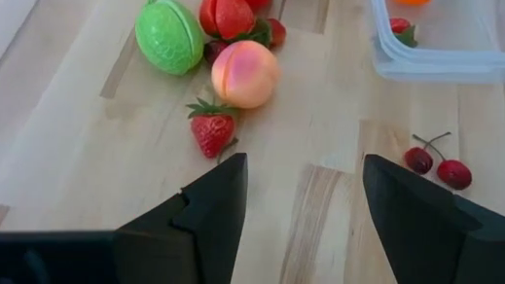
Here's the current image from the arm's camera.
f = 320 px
[request] Sweeping the green ball farther from the small red strawberry seen at 278,30: fingers go on which side of the green ball, right or left, in the camera view?
[reply] Right
[request] Which way should the wrist camera pan, right or left, to bring the green ball to the middle of the image?
[reply] Left
